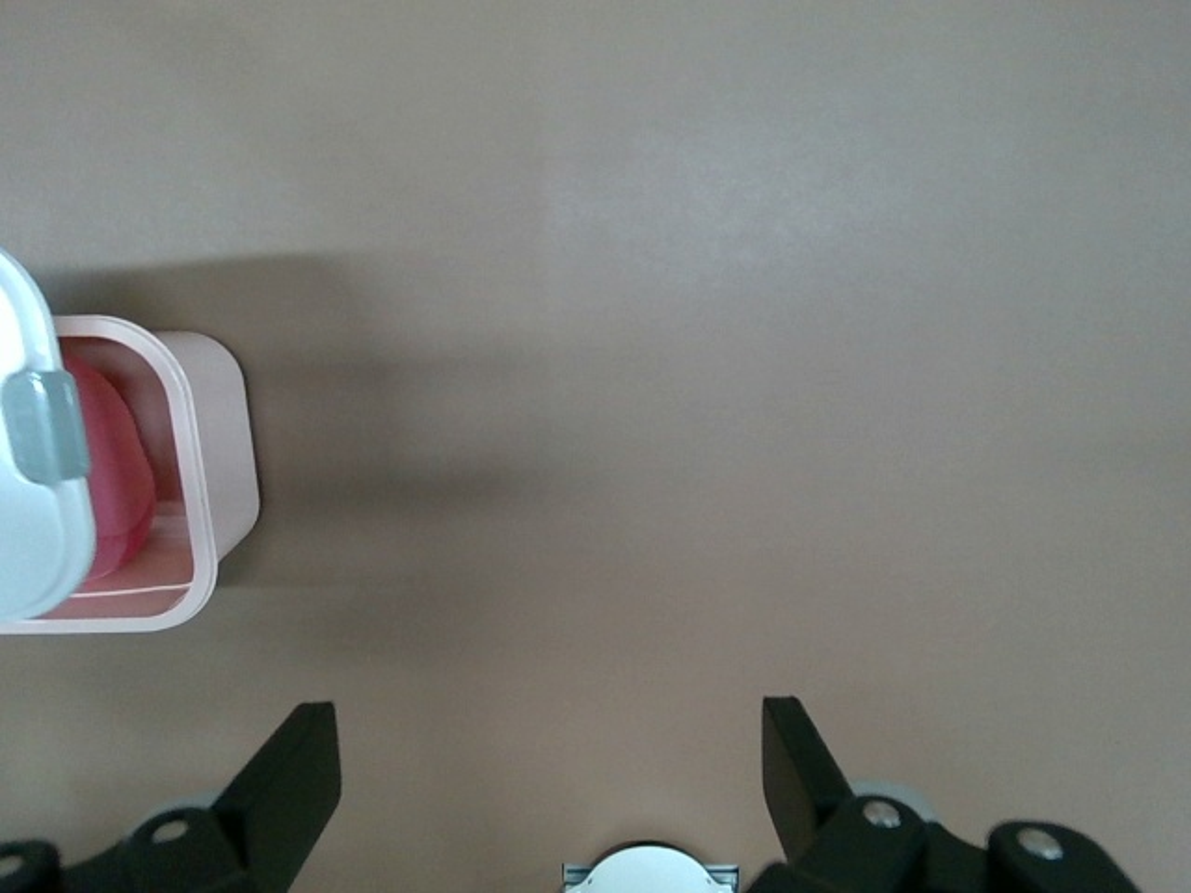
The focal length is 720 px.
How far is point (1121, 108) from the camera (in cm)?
56.7
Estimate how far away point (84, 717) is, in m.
0.730
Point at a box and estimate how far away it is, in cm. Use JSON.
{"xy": [220, 464], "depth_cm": 56.3}
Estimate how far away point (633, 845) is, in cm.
75.7
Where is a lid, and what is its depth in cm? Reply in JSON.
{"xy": [32, 503], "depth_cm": 41.9}
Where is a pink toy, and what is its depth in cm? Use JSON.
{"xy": [107, 475], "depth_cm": 54.6}
